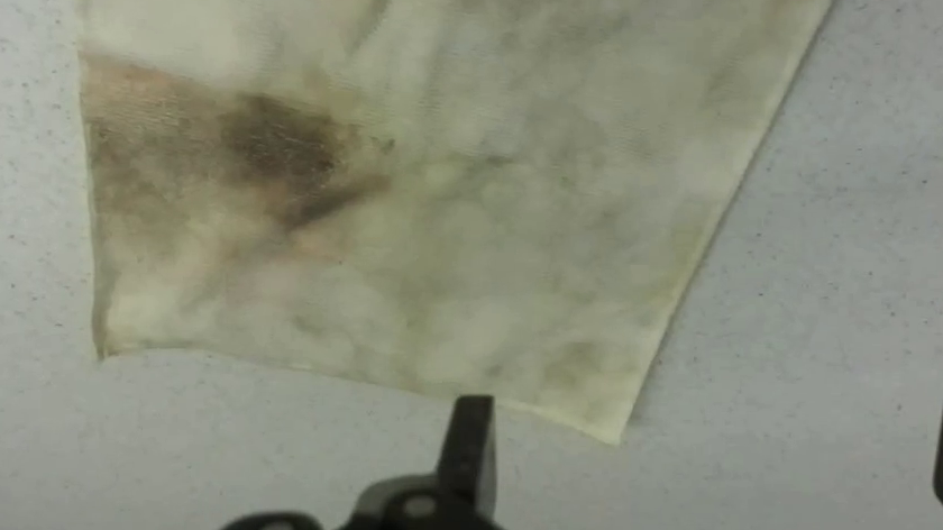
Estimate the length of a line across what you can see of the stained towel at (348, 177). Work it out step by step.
Actual size ≈ 30.1 cm
Opposite edges: (89, 177), (742, 177)
Apparent size = 742 − 89 = 653 px
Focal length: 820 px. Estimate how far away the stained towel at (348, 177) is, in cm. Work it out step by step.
Depth = focal length × actual size ÷ apparent size = 820 × 30.1 ÷ 653 = 37.8 cm
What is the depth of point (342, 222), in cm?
39.9
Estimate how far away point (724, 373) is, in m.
0.471
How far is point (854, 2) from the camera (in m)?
0.339
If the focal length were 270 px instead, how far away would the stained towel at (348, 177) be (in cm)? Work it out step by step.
Depth = focal length × actual size ÷ apparent size = 270 × 30.1 ÷ 653 = 12.4 cm
